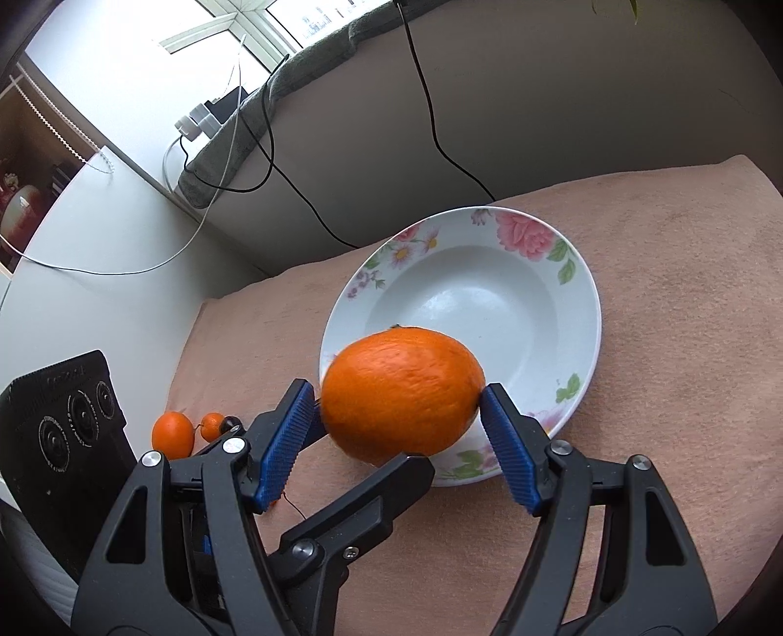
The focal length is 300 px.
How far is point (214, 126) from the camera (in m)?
0.36
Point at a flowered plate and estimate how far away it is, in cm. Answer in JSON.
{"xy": [495, 279], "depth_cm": 19.2}
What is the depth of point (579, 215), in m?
0.19
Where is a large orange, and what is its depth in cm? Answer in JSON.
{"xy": [403, 389], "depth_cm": 11.1}
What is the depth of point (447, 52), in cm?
22.5
